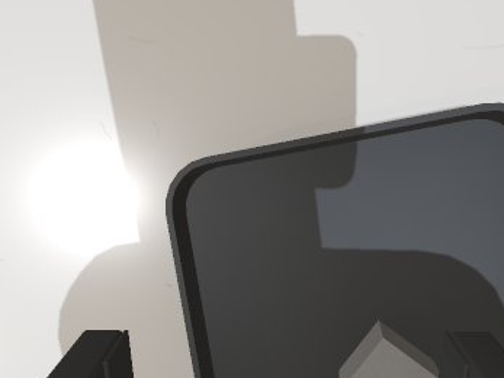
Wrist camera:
fingers to the tray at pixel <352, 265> how far
1. 9.7 cm
2. 1.8 cm
3. 5.5 cm
4. 3.1 cm
3
For the gripper to line up with the spot at pixel <259, 172>, what vertical move in the gripper's own frame is needed?
1. 3.7 cm up
2. 3.7 cm down
1
Compute the distance along the gripper's forward axis from the finger tips to the spot at pixel <259, 172>.
1. 8.6 cm
2. 4.4 cm
3. 6.1 cm
3
